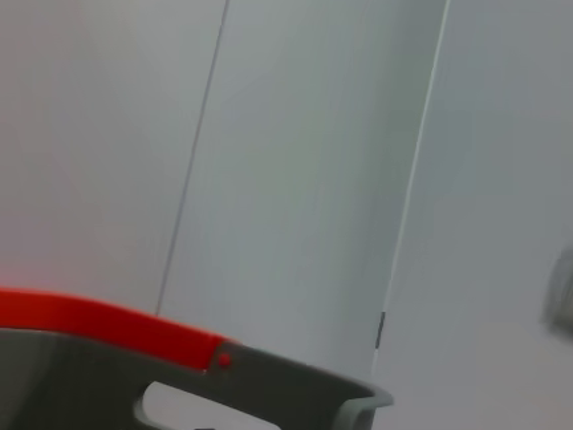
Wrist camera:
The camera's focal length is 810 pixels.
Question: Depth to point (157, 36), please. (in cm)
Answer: 58.0 cm

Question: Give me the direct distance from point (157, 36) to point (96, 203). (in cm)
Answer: 12.8 cm

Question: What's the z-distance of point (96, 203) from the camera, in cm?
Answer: 56.1 cm

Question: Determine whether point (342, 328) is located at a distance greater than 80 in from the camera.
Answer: No

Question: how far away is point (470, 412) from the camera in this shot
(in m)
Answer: 0.899 m

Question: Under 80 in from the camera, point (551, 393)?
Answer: Yes

